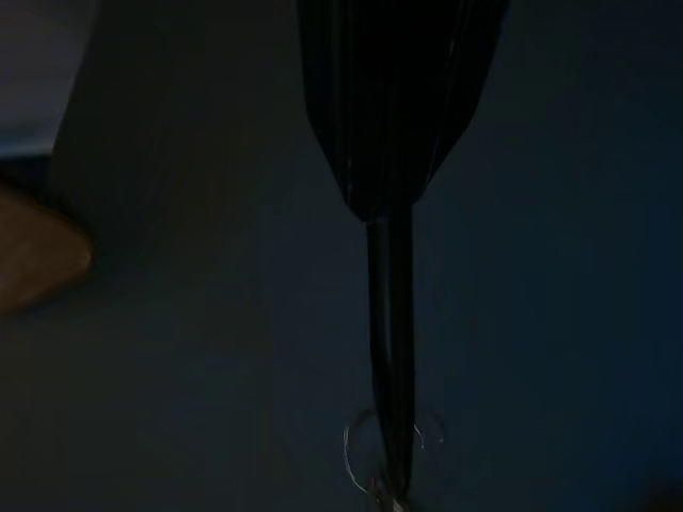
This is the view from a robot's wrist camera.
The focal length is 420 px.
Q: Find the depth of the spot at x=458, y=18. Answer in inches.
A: 2.3 inches from the camera.
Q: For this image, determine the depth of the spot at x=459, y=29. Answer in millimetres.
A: Close to 59 millimetres.
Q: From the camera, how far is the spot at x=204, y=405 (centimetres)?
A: Somewhere near 20.6 centimetres.
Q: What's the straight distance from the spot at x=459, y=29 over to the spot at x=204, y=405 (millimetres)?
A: Straight line: 197 millimetres.
